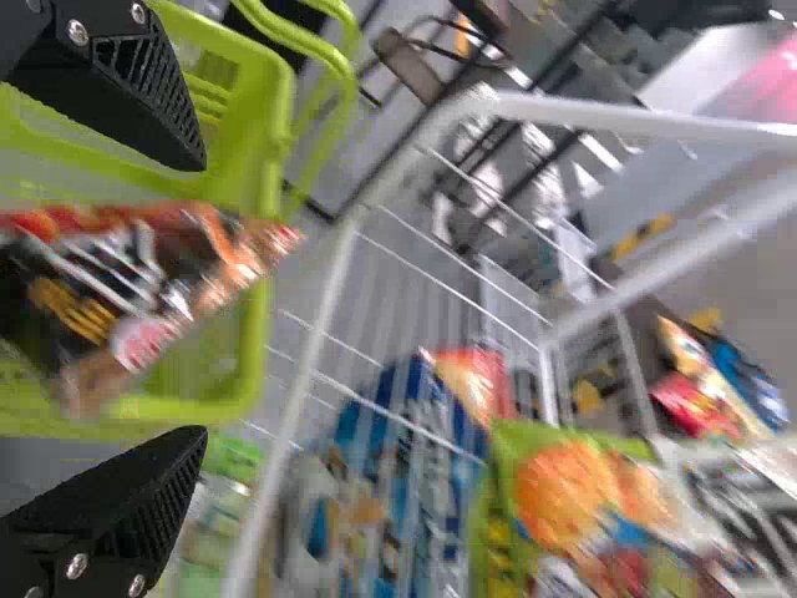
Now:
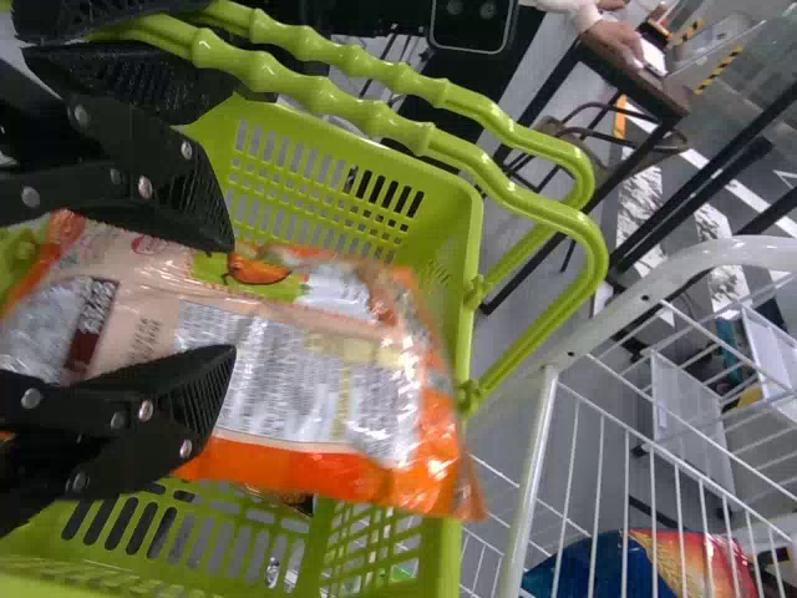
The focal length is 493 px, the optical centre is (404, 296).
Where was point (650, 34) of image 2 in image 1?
out of view
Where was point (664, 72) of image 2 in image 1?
out of view
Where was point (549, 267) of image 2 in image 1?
[393, 181]
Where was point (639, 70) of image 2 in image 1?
out of view
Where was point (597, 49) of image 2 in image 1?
out of view
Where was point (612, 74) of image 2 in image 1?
out of view
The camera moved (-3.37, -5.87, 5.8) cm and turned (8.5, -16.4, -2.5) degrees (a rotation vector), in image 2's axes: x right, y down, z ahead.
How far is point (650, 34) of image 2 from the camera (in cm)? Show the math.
Same point in image 1: out of view, so can't triangulate
Depth by eye ≈ 175.5 cm
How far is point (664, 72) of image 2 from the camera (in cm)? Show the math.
Same point in image 1: out of view, so can't triangulate
Depth by eye ≈ 135.2 cm
